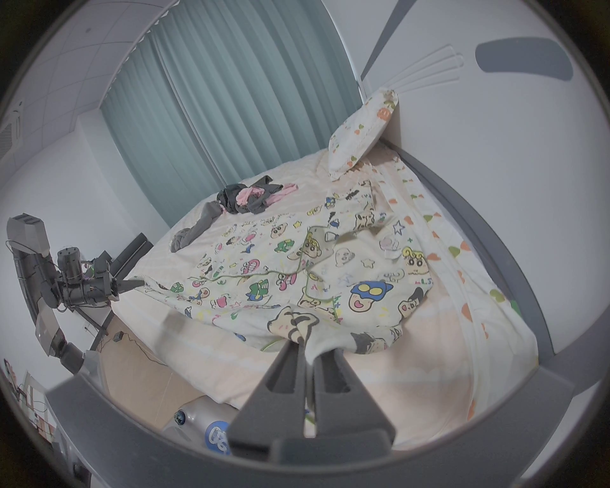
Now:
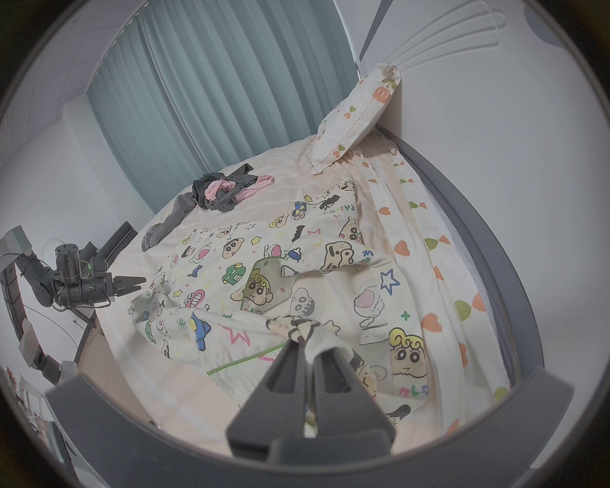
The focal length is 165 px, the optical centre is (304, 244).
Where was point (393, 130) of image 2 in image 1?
[394, 141]
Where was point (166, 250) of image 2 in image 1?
[202, 247]
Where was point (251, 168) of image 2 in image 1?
[270, 179]
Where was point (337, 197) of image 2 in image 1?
[358, 191]
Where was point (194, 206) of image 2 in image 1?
[221, 213]
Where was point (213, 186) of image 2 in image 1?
[244, 192]
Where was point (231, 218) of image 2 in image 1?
[268, 214]
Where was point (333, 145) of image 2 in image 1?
[347, 156]
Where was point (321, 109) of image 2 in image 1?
[327, 124]
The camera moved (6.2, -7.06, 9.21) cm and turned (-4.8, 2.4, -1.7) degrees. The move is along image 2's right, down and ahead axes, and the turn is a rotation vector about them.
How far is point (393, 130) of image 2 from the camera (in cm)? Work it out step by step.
Match in image 1: (394, 141)
Lens distortion: too large to triangulate
Depth by eye ≈ 50.4 cm
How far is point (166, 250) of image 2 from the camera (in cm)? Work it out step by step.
Match in image 1: (202, 247)
Lens distortion: too large to triangulate
Depth by eye ≈ 47.9 cm
